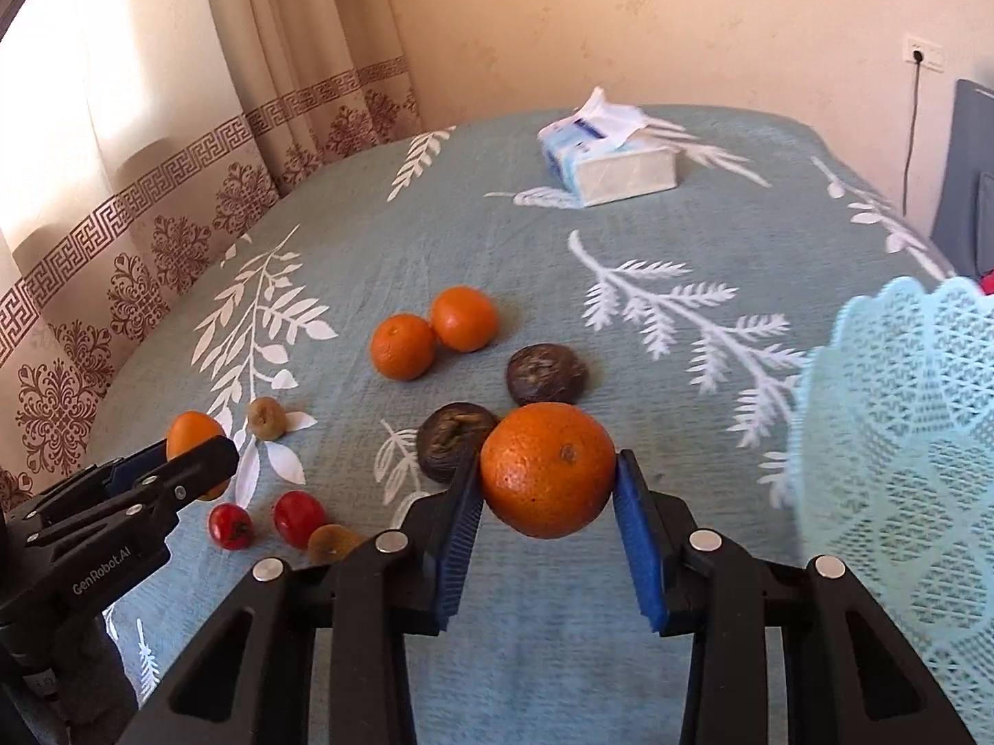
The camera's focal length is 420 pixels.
Operator: If your backpack had only a little room left, which would be easier to squeeze in: the tissue pack or the smaller orange near column 463, row 314?
Robot: The smaller orange.
Operator: Counting pixel rows from the top of the image, which of the tissue pack or the dark fruit near column 455, row 429 has the lower row index?
Robot: The tissue pack.
Operator: Moving straight from the camera at a steady speed, which of the dark fruit near column 455, row 429 or the tissue pack would be reached sooner?
Robot: The dark fruit.
Operator: Claim one: the tissue pack is bigger than the smaller orange near column 463, row 314. Claim two: the smaller orange near column 463, row 314 is bigger than the tissue pack. Which claim is true, claim two or claim one?
Robot: Claim one.
